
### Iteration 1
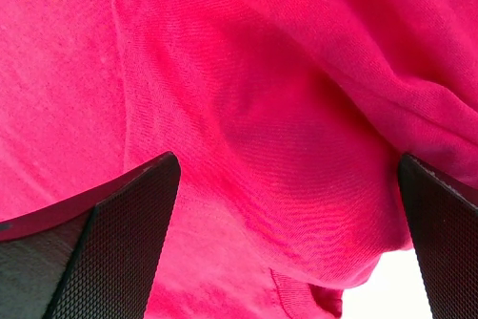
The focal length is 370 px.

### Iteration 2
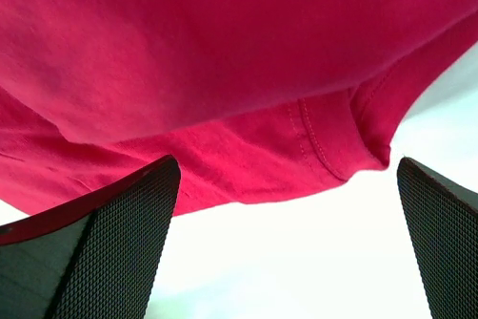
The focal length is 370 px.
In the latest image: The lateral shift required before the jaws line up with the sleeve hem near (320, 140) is 1.4 centimeters right.

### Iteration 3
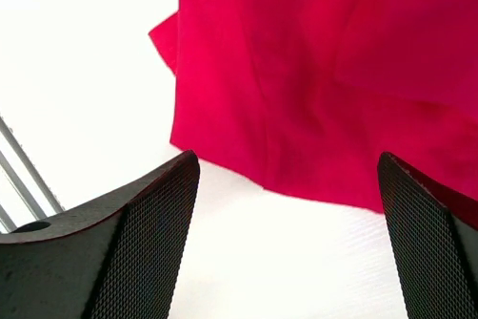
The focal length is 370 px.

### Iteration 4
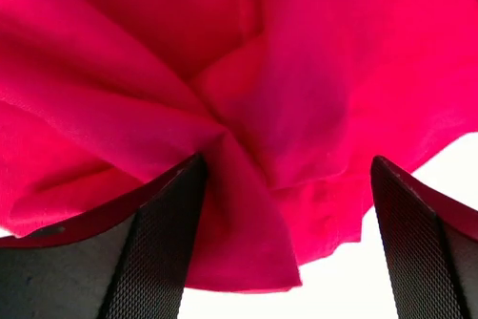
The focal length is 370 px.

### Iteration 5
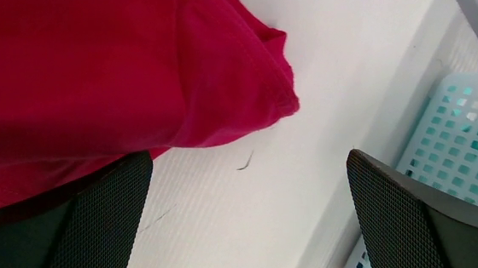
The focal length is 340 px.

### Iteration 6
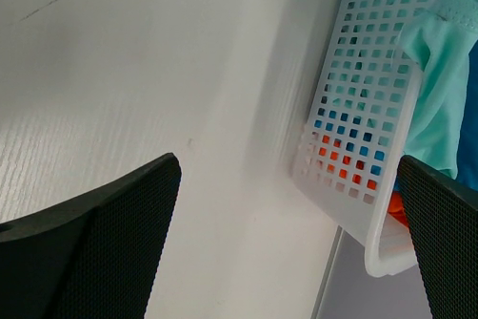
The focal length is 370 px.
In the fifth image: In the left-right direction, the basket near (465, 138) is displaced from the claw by 16.8 centimeters right.
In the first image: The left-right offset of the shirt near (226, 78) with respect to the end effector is 2.4 centimeters left.
